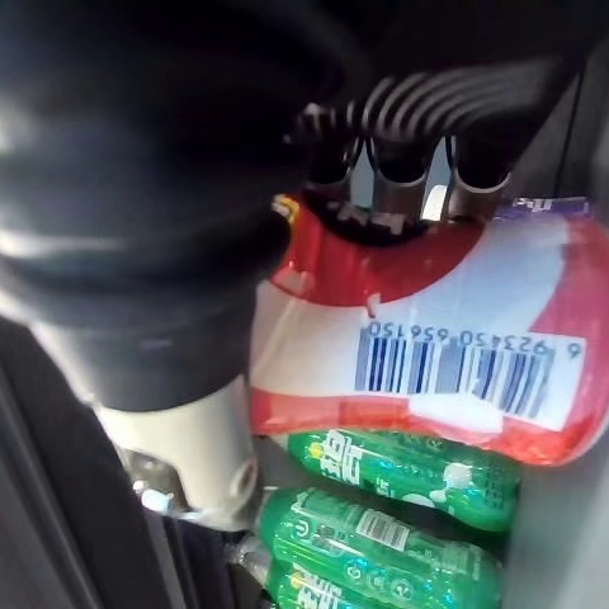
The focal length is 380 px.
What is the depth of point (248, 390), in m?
0.08
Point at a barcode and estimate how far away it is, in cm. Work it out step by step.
Pixel: (378, 527)
Opposite edges: (360, 519), (407, 539)
Span in pixels = sqrt((407 - 360)^2 + (539 - 519)^2) = 51 px
Physical span ≈ 3.3 cm
Depth = focal length * physical span / span in pixels = 380 * 3.3 / 51 = 24.6 cm
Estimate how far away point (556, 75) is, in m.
0.07
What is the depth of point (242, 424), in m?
0.08
